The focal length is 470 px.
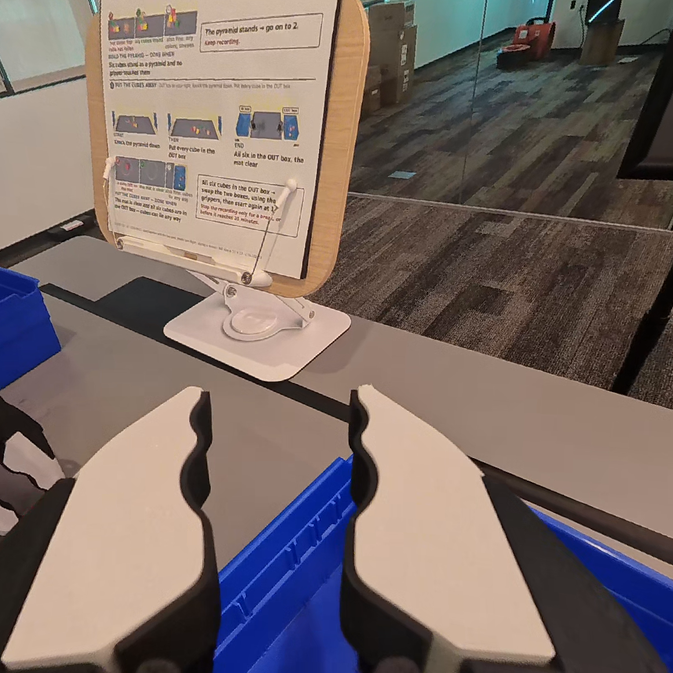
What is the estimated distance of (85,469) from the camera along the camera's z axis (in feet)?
0.284

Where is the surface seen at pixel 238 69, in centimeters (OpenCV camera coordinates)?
(-8.9, -22.1, 43.8)

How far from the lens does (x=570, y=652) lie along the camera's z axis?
0.060 meters

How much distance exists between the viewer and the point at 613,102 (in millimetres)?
4527

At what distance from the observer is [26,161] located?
283.5 cm

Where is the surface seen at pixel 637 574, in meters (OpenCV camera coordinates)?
(0.156, 0.128, 0.247)

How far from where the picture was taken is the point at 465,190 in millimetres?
3143

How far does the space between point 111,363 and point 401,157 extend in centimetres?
353.4

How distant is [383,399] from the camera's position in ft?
0.396

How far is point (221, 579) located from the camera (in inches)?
9.26

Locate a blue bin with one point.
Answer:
[636,609]

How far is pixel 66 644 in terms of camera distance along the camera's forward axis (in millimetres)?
53
